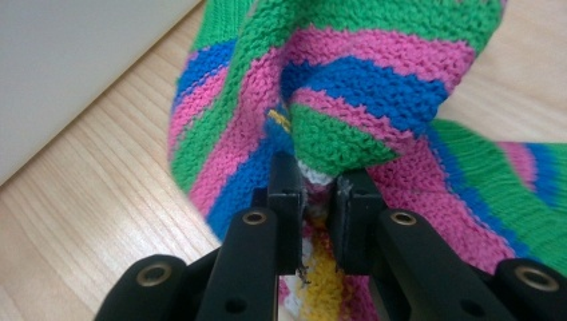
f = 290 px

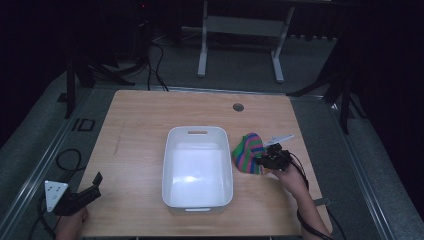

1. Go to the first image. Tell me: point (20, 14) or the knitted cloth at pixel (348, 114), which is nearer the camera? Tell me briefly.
Should be the knitted cloth at pixel (348, 114).
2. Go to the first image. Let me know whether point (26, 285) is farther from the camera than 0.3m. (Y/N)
N
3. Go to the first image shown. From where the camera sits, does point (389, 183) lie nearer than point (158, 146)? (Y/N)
Y
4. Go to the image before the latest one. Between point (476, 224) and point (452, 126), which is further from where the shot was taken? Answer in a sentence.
It would be point (452, 126).
